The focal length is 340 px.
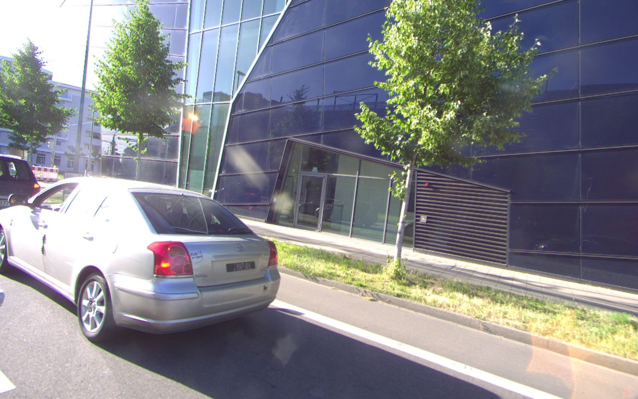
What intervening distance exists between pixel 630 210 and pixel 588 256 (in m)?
1.42

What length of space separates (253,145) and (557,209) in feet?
38.0

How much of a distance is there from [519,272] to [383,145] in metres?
5.85

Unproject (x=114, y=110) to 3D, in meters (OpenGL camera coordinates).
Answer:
(-6.68, 2.78, -11.16)

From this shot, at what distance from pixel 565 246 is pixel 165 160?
59.6 ft

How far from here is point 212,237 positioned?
3.30 m

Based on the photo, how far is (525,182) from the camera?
9.61 meters

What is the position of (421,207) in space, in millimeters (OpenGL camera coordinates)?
(3398, -243, -11145)

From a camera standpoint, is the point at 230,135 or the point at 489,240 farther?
the point at 230,135

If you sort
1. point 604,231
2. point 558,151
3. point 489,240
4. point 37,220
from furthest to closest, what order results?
point 489,240 > point 558,151 > point 604,231 > point 37,220

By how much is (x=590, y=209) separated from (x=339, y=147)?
789cm

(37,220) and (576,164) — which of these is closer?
(37,220)

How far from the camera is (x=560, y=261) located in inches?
357

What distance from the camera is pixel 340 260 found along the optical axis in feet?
27.6

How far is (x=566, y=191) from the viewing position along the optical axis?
910 cm

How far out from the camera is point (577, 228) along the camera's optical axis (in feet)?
29.3

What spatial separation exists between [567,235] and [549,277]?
47.9 inches

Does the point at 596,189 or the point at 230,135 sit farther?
the point at 230,135

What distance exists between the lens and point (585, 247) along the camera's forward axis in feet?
29.0

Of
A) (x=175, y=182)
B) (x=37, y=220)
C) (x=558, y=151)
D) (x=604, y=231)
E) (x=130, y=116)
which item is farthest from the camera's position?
(x=175, y=182)

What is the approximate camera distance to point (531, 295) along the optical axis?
278 inches

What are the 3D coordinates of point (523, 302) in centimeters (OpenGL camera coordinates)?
(390, -190, -637)

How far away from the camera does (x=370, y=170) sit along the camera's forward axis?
14.5 m
